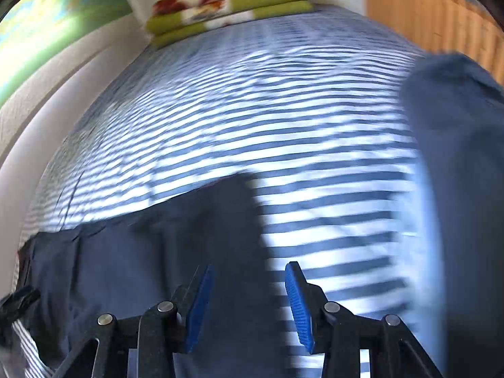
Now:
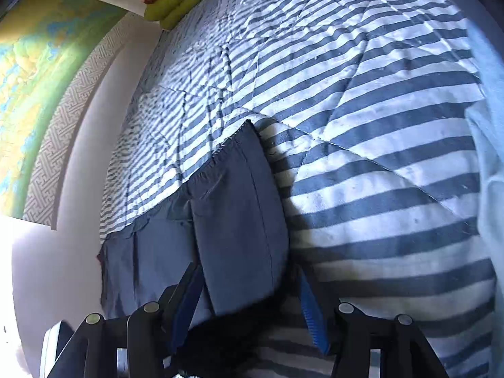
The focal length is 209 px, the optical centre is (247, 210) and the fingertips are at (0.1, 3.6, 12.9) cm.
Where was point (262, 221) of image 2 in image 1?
[242, 248]
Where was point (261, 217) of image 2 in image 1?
[241, 244]
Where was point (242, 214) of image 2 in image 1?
[224, 240]
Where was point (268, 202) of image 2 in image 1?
[248, 236]
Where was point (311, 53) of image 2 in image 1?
[299, 134]
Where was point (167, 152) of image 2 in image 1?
[136, 170]
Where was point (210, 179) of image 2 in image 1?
[190, 208]
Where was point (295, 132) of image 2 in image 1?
[275, 189]
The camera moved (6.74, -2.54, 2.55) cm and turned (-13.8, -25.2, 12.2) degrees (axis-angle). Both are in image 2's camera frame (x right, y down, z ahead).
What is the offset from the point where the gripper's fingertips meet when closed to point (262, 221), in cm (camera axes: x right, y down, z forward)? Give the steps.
Match in image 1: (242, 248)
Lens distortion: small
Corrected for the turn = (242, 248) rotated by (13.8, 25.2, -12.2) degrees = (342, 188)
Disparity in x = 342 - 262 = 80 px
Pixels from centre = 342 - 247 = 95 px
Depth = (focal length * move right - pixels from centre * move ahead) / disparity = (209 * 6.74 - 95 * 2.55) / 80 = (1408.66 - 242.25) / 80 = 1166.41 / 80 = 14.6 cm
Right of the camera = (x - centre x) * depth / focal length = (262 - 247) * 14.6 / 209 = 1.0 cm
Down from the camera = (y - centre y) * depth / focal length = (221 - 210) * 14.6 / 209 = 0.8 cm
Offset = (right, down, depth) - fingertips = (1.0, 0.8, 14.6) - (0.1, 3.6, 12.9) = (0.9, -2.8, 1.7) cm
Would closing now pinch that exact spot? no
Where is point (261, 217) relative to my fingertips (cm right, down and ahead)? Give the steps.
Match in image 1: (241, 244)
Lens distortion: small
Corrected for the turn = (241, 244) rotated by (13.8, 25.2, -12.2) degrees = (340, 184)
Disparity in x = 340 - 261 = 79 px
Pixels from centre = 340 - 247 = 93 px
Depth = (focal length * move right - pixels from centre * move ahead) / disparity = (209 * 6.74 - 93 * 2.55) / 79 = (1408.66 - 237.15) / 79 = 1171.51 / 79 = 14.8 cm
Right of the camera = (x - centre x) * depth / focal length = (261 - 247) * 14.8 / 209 = 1.0 cm
Down from the camera = (y - centre y) * depth / focal length = (217 - 210) * 14.8 / 209 = 0.5 cm
Offset = (right, down, depth) - fingertips = (1.0, 0.5, 14.8) - (0.1, 3.6, 12.9) = (0.9, -3.1, 1.9) cm
Would closing now pinch that exact spot? no
